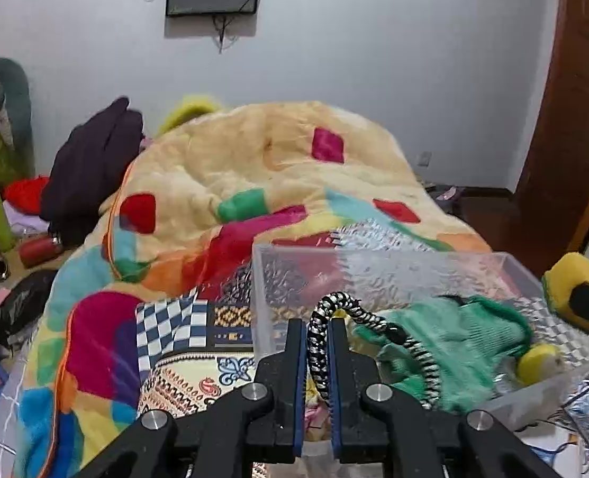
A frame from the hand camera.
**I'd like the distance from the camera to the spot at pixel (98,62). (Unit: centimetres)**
around 115.3 cm

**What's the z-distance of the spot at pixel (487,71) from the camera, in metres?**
around 1.538 m

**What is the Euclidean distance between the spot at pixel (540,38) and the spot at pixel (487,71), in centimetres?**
around 61.9 cm

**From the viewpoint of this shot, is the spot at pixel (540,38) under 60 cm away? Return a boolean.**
false

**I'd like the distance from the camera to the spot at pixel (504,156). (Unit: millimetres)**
around 1928 mm

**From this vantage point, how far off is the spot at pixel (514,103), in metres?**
around 1.693 m

